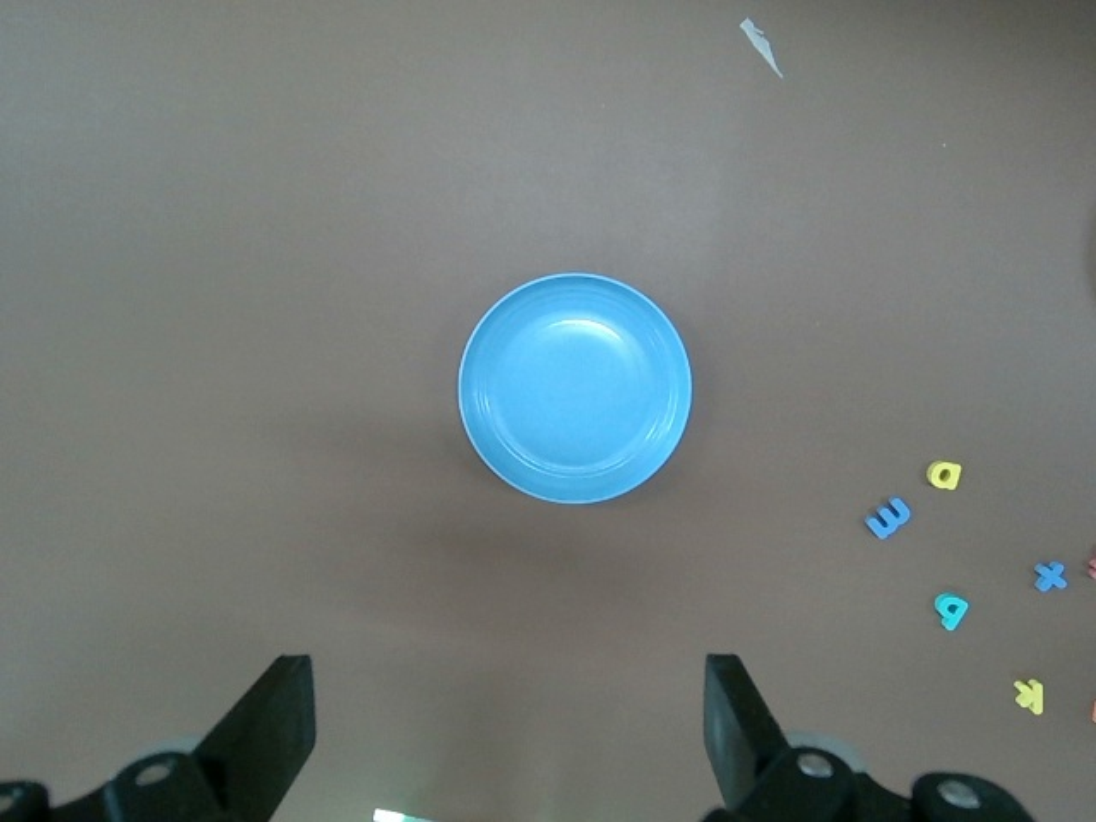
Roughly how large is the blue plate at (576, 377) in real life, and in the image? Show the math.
True size ≈ 19.6 cm
Edges: (459, 388), (690, 388)
Apparent size = 690 − 459 = 231 px
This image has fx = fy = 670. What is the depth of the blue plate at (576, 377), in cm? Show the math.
Depth = focal length × true size / apparent size = 670 × 19.6 / 231 = 56.8 cm
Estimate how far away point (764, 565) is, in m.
0.613
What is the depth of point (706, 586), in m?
0.617
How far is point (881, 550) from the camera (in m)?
0.609
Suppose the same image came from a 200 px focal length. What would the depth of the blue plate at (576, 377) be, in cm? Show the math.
Depth = focal length × true size / apparent size = 200 × 19.6 / 231 = 17.0 cm
